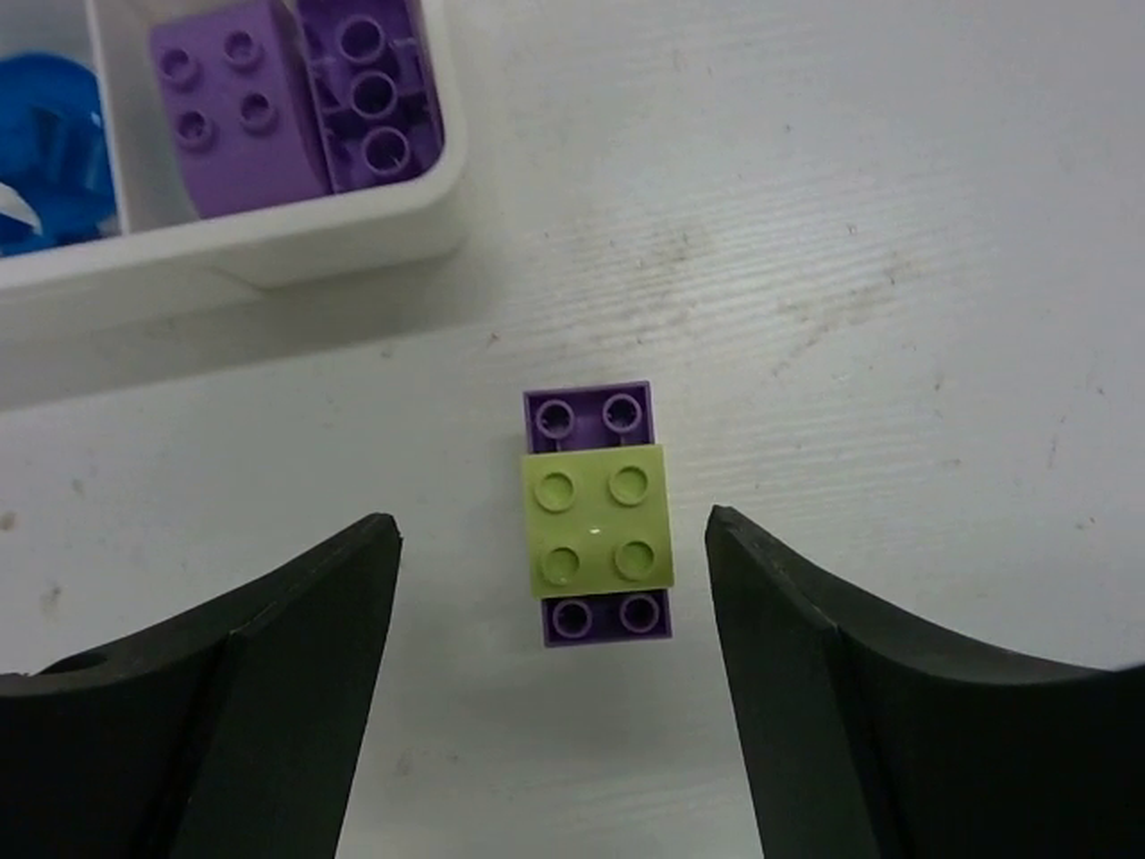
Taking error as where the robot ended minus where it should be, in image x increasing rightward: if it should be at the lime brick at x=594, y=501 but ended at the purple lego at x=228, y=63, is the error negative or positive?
negative

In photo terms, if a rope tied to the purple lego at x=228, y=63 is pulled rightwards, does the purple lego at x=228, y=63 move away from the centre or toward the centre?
toward the centre

